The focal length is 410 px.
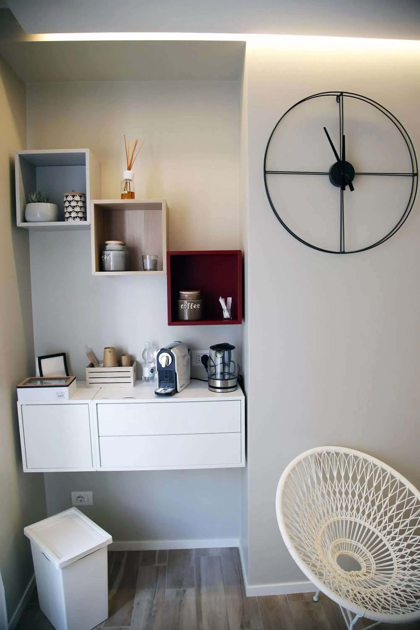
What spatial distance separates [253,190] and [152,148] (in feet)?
2.27

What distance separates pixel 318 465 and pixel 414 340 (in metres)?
0.73

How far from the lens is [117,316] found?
2.22 metres

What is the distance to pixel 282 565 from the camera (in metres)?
1.96

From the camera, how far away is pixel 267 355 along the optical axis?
1.85m

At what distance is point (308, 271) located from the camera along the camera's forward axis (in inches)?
71.8

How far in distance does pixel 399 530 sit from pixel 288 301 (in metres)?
1.07

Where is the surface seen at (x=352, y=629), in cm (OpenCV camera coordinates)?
(55, 121, 158)

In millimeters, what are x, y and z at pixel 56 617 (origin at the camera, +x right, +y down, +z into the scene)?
(-663, 1304, 1771)

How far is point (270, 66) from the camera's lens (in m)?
1.76

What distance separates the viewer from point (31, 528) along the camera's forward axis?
189 centimetres

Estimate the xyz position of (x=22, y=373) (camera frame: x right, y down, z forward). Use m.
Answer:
(-0.93, 0.29, 2.03)

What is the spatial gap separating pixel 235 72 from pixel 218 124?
0.81 feet

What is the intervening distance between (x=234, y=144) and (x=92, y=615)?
2327 millimetres

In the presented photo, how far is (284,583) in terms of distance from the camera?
1.98m

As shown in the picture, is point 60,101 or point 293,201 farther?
point 60,101

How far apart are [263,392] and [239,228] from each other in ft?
2.81

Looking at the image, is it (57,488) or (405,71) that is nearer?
(405,71)

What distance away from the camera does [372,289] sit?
1848 millimetres

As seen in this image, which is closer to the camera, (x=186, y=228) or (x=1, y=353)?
(x=1, y=353)

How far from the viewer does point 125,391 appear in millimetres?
2051
